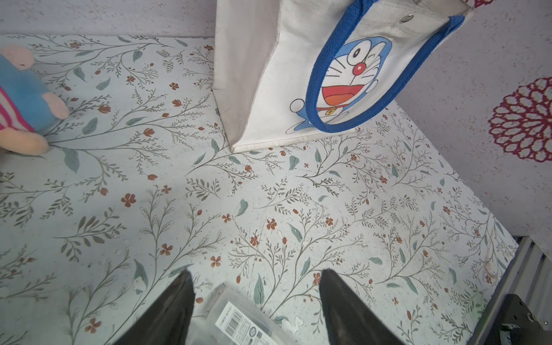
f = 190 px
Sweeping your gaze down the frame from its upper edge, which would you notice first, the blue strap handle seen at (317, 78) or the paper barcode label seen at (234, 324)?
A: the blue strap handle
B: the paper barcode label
A
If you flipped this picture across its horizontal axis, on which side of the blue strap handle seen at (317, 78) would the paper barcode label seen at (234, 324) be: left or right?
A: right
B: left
B
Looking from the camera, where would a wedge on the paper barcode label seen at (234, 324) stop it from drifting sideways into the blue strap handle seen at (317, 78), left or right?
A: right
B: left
A
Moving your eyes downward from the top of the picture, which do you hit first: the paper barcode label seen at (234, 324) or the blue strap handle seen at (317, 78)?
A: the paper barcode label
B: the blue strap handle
B
